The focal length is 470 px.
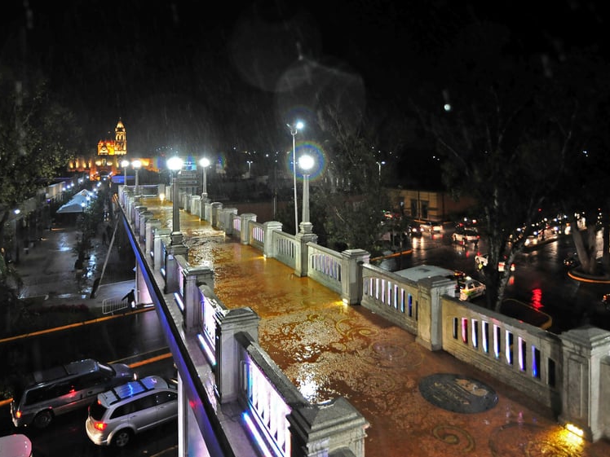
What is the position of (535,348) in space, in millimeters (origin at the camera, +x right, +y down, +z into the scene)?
(3242, 1686, 6387)

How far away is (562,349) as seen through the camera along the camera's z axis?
5873mm

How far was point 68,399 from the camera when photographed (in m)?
17.9

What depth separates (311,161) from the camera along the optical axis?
13.2 meters

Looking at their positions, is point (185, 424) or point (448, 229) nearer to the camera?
point (185, 424)

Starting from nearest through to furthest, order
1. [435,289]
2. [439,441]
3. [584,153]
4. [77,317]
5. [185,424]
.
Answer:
1. [439,441]
2. [435,289]
3. [185,424]
4. [584,153]
5. [77,317]

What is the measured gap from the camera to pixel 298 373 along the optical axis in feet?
24.3

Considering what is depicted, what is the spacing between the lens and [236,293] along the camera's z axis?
11883mm

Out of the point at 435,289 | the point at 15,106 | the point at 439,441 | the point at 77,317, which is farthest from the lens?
the point at 77,317

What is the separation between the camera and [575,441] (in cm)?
539

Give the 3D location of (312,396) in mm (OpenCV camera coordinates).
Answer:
(118, 2421, 6718)

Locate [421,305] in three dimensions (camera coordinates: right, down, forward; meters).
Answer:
(2.13, 1.40, 8.41)

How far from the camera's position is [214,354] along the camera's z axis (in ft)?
23.3

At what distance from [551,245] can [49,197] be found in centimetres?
6625

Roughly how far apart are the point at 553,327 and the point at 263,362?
19.4 m

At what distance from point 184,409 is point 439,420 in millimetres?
6576

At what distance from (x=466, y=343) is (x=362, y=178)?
13.8 m

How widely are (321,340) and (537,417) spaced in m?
3.89

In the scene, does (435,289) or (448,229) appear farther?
(448,229)

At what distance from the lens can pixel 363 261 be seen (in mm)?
10918

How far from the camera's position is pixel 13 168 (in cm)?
2336

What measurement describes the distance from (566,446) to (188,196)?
3147 cm

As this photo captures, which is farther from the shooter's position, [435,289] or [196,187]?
[196,187]
